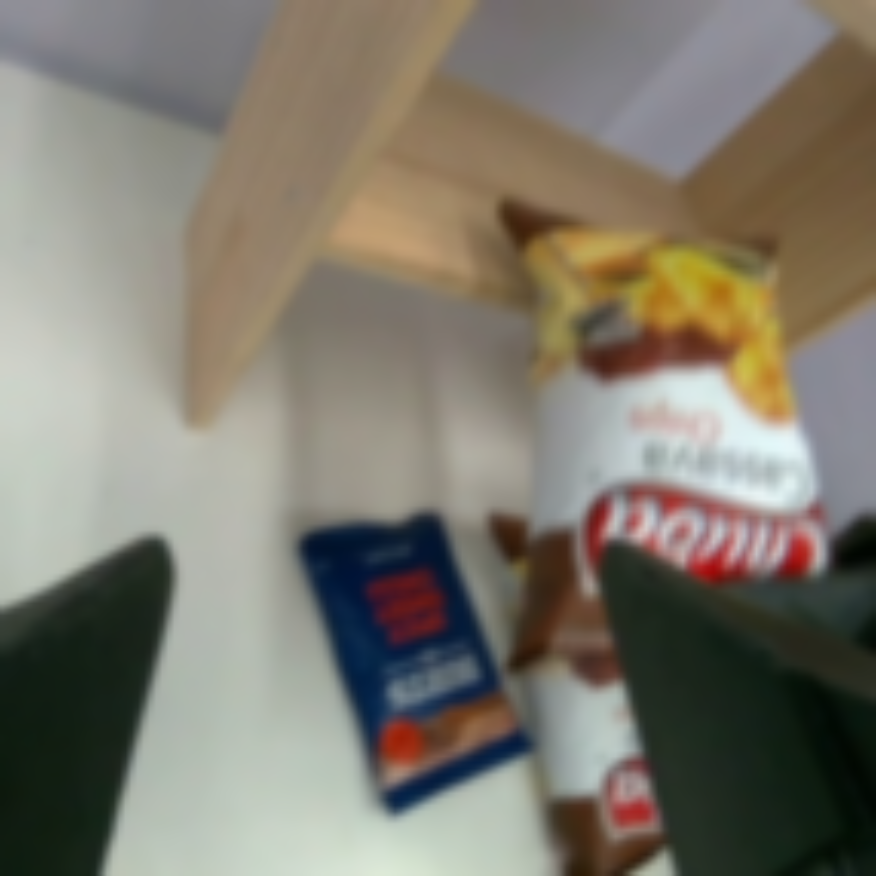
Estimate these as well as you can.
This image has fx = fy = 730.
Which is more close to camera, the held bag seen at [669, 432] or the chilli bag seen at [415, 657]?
held bag
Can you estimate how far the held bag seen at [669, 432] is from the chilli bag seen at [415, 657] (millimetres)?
262
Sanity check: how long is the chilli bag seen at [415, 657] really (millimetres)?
195
